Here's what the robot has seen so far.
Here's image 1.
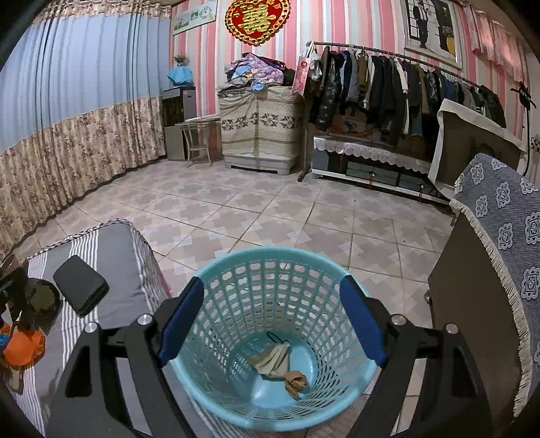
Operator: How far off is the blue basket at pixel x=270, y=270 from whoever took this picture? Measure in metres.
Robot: Somewhere near 0.33 m.
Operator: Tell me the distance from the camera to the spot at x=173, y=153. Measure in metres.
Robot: It's about 2.58 m away.
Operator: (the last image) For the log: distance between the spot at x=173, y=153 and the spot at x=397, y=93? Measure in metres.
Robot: Roughly 2.73 m in a straight line.
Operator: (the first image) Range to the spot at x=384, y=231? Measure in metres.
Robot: Roughly 1.23 m.
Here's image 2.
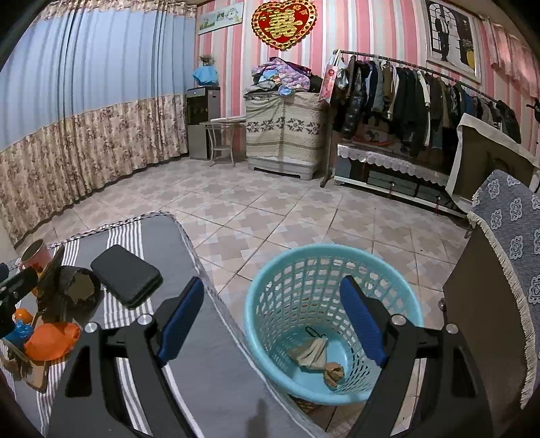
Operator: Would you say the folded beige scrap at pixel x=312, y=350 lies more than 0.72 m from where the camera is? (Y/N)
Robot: N
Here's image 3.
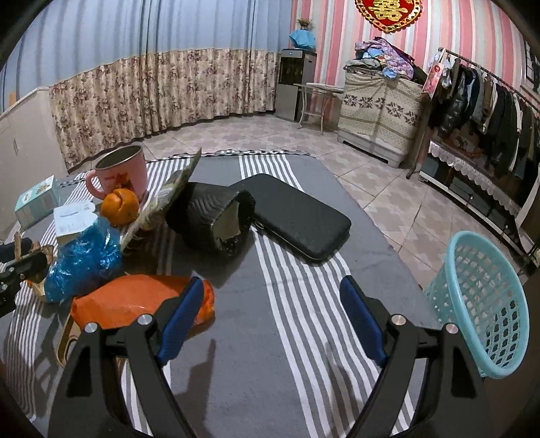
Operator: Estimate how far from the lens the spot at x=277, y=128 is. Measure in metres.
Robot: 2.18 m from the camera.
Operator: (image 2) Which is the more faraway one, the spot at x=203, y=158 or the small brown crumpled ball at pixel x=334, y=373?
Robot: The spot at x=203, y=158 is the farther one.
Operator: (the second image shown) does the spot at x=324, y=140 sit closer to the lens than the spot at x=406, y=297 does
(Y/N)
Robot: N
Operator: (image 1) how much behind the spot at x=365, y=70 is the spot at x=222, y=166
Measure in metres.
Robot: Roughly 1.07 m.
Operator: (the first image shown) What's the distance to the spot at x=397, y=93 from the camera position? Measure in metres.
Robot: Around 1.18 m.
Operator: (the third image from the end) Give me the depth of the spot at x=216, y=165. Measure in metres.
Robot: 2.32 m, roughly.
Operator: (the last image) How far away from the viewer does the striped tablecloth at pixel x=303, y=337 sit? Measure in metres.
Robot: I'd say 0.15 m.
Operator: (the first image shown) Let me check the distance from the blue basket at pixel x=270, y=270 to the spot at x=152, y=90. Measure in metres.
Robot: Close to 3.06 m.
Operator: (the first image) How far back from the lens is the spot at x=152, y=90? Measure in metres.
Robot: The spot at x=152, y=90 sits about 2.10 m away.
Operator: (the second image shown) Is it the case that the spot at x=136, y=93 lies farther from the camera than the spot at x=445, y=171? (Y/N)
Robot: Y
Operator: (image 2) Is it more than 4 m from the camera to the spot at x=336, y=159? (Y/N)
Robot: N
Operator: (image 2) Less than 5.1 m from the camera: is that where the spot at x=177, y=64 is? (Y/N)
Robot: Y
